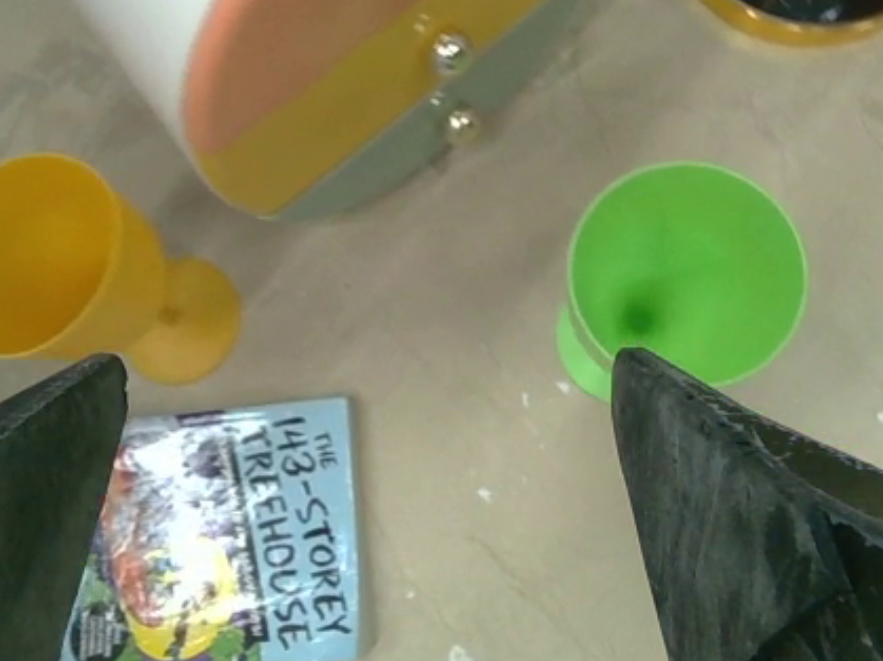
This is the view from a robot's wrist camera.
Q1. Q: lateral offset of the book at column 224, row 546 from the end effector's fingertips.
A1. Something like 8.8 cm left.

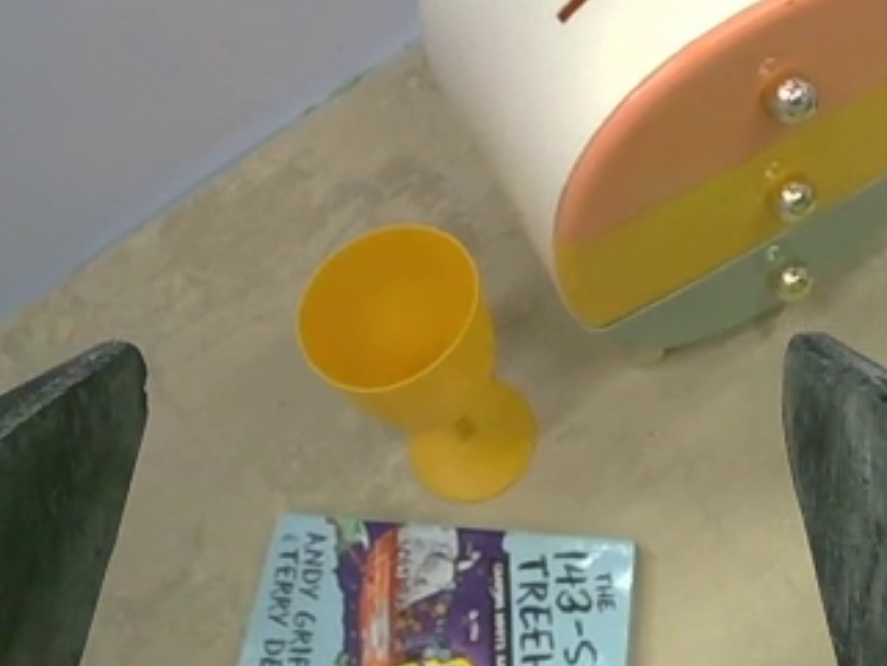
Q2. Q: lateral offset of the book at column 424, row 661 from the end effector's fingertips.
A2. Something like 3.9 cm left.

